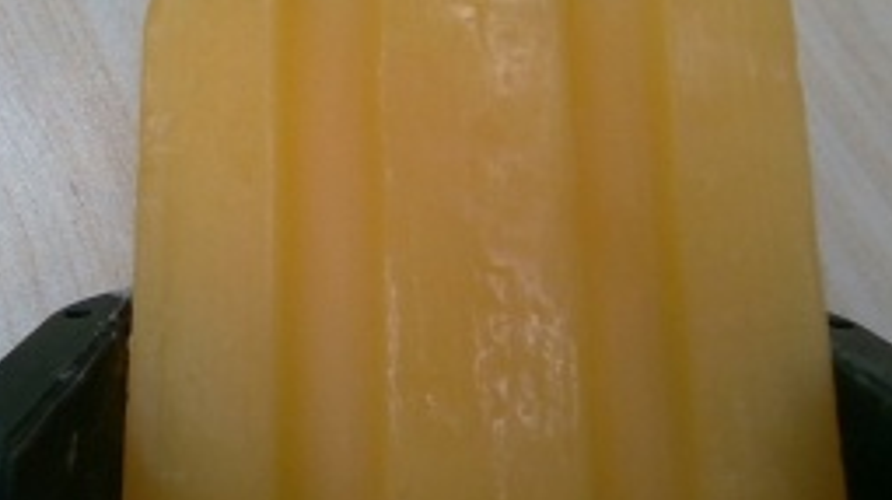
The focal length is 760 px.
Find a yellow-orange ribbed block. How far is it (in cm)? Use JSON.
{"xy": [484, 459], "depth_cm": 7.1}
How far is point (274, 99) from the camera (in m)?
0.077
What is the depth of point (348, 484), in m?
0.071
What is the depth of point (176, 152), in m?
0.078
